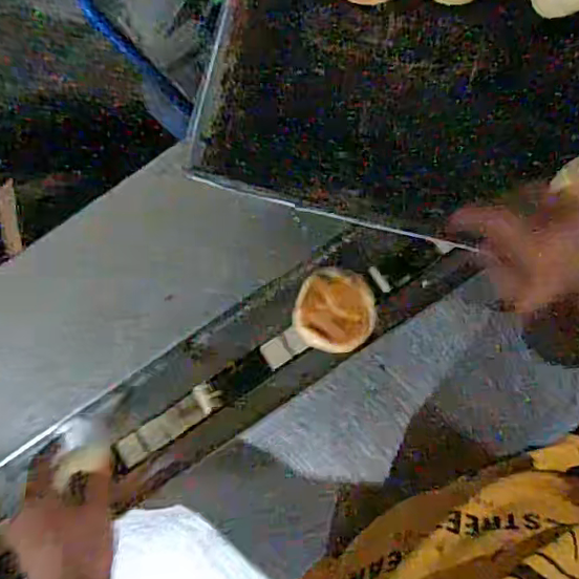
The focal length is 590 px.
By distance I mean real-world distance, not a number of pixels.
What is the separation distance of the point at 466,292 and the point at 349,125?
0.639 ft

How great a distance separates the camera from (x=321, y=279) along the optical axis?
1.897 feet

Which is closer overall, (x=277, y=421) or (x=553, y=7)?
(x=553, y=7)

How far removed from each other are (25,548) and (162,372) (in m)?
0.21

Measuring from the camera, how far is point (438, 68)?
544mm

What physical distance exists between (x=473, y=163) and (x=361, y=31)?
0.540ft

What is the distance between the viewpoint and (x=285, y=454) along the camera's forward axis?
58.0cm

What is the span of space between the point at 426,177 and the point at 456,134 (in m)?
0.05

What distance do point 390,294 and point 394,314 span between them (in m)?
0.02

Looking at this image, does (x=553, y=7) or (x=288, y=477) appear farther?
(x=288, y=477)

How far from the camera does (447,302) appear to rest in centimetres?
55.3

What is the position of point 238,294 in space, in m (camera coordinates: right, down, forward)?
(-0.049, 0.005, 0.609)

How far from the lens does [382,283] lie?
1.847ft

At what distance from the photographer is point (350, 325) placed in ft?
1.89

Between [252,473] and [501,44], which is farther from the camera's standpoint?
[252,473]

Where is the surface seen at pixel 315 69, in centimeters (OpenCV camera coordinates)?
(2.5, -20.8, 55.5)

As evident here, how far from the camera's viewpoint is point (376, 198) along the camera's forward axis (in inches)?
22.04

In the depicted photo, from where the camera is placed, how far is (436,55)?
0.55 m

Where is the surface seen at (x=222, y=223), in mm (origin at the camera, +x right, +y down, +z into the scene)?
(-64, -65, 600)

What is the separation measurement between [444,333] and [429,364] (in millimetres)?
33

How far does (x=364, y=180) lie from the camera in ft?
1.84
